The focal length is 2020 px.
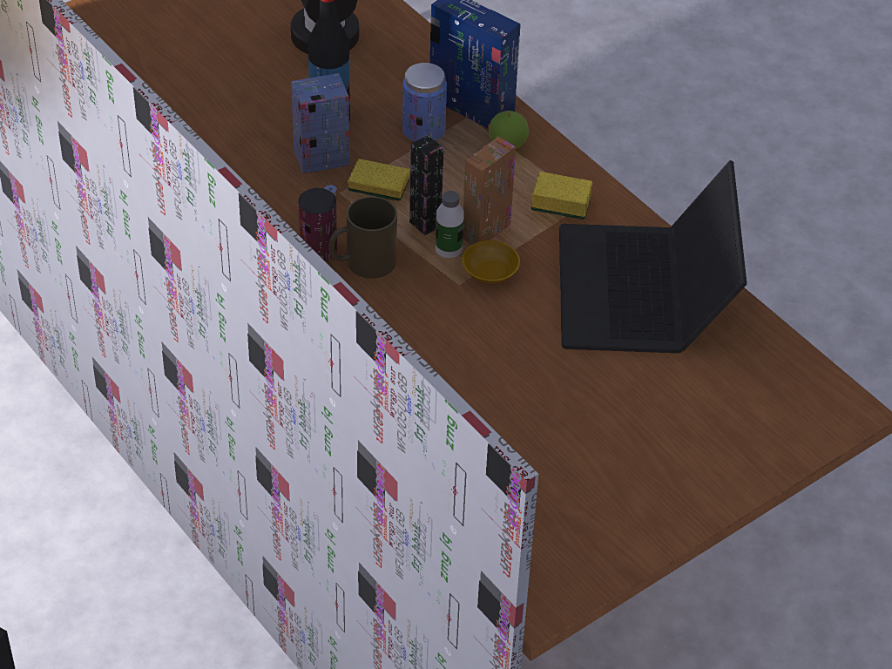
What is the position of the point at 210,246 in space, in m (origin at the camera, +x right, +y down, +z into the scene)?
(-0.376, -0.141, 3.222)

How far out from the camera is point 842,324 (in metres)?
4.455

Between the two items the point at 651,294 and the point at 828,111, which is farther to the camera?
the point at 828,111

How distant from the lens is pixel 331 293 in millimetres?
2914

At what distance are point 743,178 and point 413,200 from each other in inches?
56.02

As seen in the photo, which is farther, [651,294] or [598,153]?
[598,153]

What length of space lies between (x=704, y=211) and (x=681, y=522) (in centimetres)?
62.5

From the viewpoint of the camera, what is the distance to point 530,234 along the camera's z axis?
11.888ft

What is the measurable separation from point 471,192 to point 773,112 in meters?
1.652

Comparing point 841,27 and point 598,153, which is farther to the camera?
point 841,27

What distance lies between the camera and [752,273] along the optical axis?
4558 millimetres

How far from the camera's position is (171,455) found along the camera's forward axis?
3.862 meters

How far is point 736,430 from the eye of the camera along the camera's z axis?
130.47 inches

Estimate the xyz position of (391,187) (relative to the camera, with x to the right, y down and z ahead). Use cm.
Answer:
(-9.9, -26.6, 366.2)

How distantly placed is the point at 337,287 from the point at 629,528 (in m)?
0.639

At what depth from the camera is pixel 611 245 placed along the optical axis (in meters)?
3.592

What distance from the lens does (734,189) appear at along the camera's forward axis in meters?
3.461
